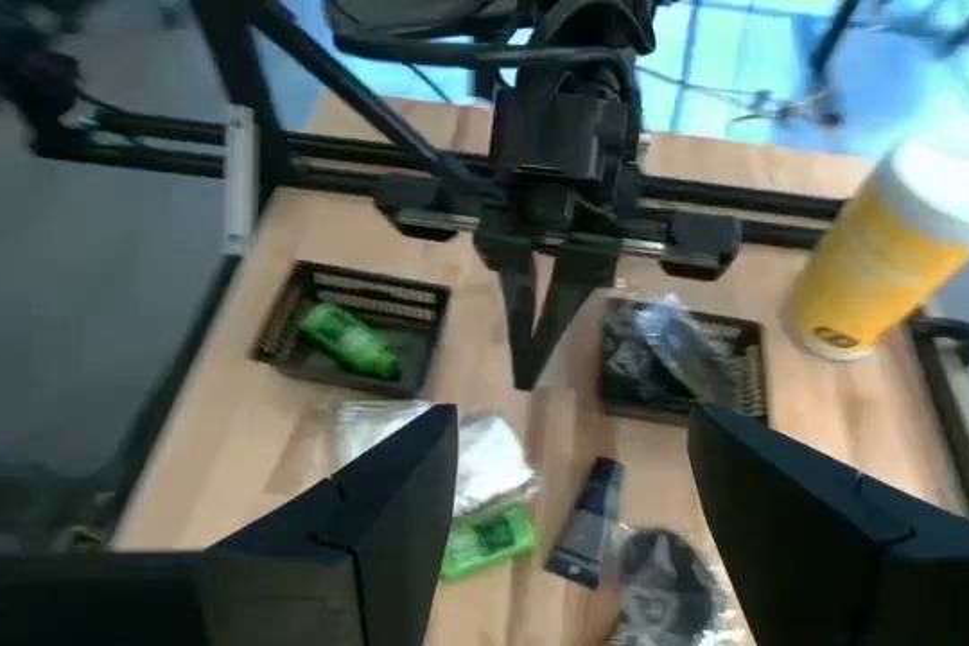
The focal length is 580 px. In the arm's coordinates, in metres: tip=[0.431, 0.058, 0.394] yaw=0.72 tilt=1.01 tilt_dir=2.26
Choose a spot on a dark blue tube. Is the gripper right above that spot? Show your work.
Dark blue tube: at (584, 523)
Where the gripper would land: below the picture
Gap right in the picture ≈ 0.051 m
Gap up in the picture ≈ 0.105 m
Picture right, in the arm's axes = (cos(yaw), sin(yaw)) = (cos(0.72), sin(0.72)) = (0.752, 0.659)
Picture up, in the arm's axes = (-sin(yaw), cos(yaw)) = (-0.659, 0.752)
Move = gap right × picture right + gap up × picture up = 0.051 × (0.752, 0.659) + 0.105 × (-0.659, 0.752) = (-0.031, 0.113) m
Target = tip + move = (0.431, 0.058) + (-0.031, 0.113) = (0.400, 0.171) m
Length of the move = √((-0.031)² + 0.113²) = 0.117 m
Lined up (within 0.02 m)? 0.117 ≥ 0.02, so no
